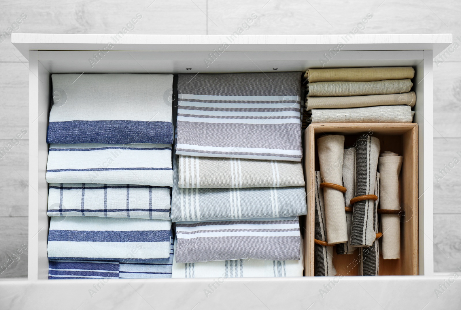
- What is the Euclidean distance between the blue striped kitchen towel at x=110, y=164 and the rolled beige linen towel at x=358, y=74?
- 49.0 cm
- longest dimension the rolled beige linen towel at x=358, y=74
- 20.5 cm
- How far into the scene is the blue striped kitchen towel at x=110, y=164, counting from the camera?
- 71.8 cm
